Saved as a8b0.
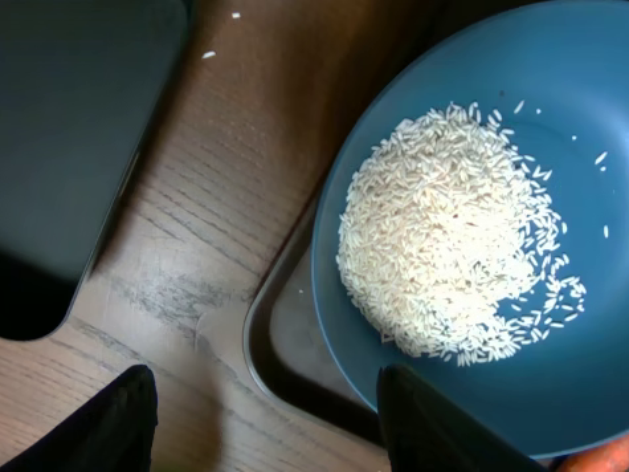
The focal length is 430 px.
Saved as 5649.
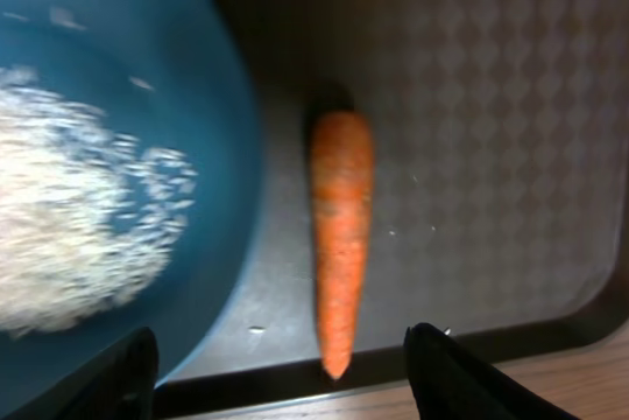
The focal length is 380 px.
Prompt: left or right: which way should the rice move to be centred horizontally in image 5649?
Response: right

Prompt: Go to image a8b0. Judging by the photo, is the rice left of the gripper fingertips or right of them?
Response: right

